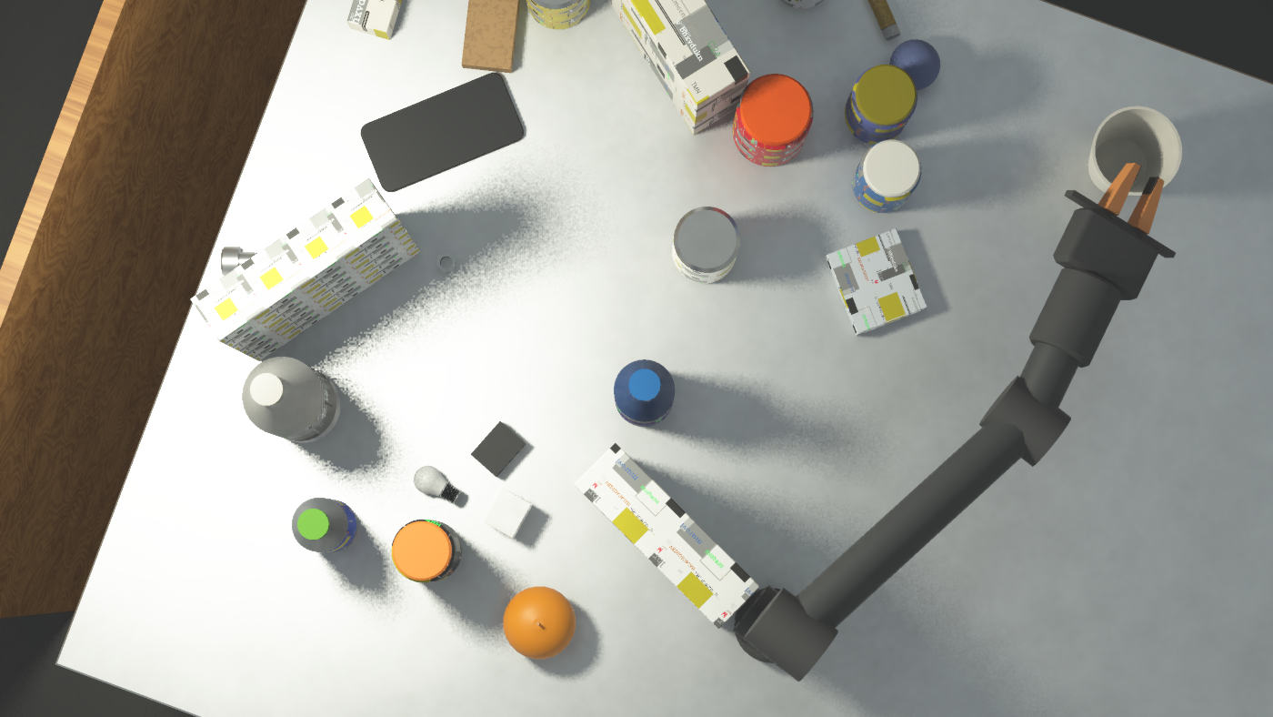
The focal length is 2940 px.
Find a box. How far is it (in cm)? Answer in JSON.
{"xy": [666, 536], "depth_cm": 272.2}
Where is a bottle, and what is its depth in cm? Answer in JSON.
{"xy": [644, 392], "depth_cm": 278.2}
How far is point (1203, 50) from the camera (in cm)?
386.6
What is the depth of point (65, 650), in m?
3.00
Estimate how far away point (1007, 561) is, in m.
3.00
